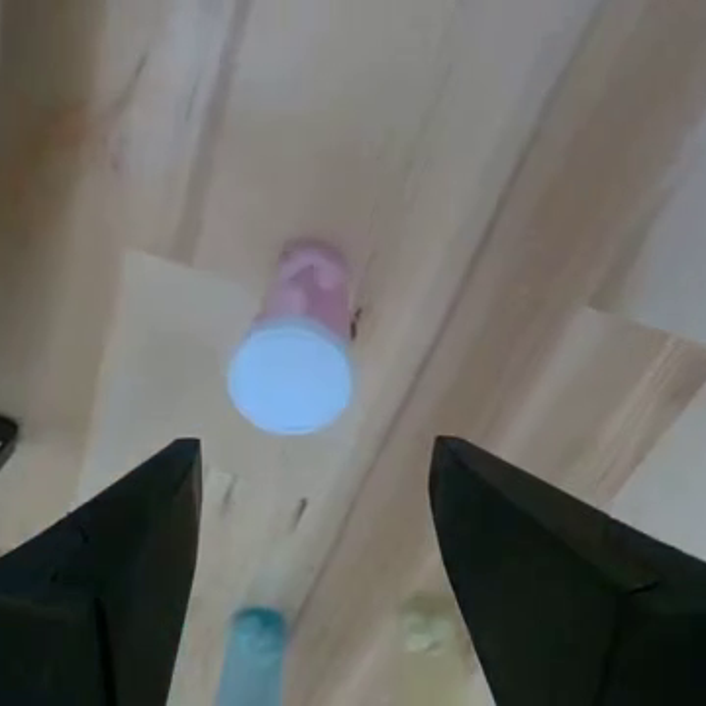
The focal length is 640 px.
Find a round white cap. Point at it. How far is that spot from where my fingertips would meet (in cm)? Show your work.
Where the fingertips would meet: pixel (322, 467), depth: about 10.9 cm
Round white cap: pixel (293, 363), depth: about 12.8 cm
Ahead = object depth - fingertip depth = 12.8 - 10.9 = 1.9 cm
Right of the fingertips: about -0.4 cm
Down from the fingertips: about -1.8 cm
Straight-line distance = sqrt(ahead^2 + right^2 + down^2) = sqrt(1.9^2 + (-0.4)^2 + (-1.8)^2) = 2.6 cm
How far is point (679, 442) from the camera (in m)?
0.195
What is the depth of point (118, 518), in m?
0.074
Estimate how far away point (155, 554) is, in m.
0.076
